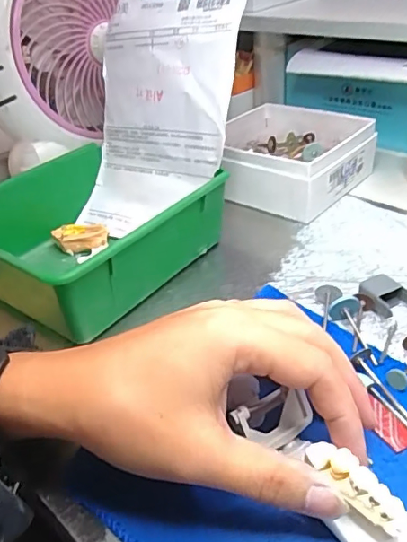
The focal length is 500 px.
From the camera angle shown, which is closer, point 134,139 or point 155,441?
point 155,441

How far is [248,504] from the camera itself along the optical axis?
0.770 ft

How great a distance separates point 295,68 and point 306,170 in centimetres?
18.4

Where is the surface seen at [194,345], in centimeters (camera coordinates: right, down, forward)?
(-0.4, 3.1, 21.1)

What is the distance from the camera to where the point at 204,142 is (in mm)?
383

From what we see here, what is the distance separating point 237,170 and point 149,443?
1.001 feet

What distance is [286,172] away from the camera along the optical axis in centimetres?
42.4

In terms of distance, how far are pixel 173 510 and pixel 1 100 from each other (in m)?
0.411

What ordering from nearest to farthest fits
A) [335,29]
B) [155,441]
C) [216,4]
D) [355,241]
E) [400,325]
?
[155,441]
[400,325]
[216,4]
[355,241]
[335,29]

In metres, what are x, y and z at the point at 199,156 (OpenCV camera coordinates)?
(-0.004, -0.090, 0.392)

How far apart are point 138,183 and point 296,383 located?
0.903 ft

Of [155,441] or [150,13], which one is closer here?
[155,441]

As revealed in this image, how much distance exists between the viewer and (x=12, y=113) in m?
0.484

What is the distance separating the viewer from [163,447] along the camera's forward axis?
0.654ft

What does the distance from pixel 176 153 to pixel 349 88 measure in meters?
0.257

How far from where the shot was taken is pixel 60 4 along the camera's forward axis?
0.473 m

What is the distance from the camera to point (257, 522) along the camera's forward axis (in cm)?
22.8

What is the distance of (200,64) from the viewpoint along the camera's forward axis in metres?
0.372

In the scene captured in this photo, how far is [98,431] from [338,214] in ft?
1.033

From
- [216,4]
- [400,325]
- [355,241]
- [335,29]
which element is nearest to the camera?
[400,325]

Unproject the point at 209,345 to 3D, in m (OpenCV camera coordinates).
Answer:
(0.003, 0.031, 0.210)

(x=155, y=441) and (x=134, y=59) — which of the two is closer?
(x=155, y=441)

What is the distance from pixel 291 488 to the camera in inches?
8.11
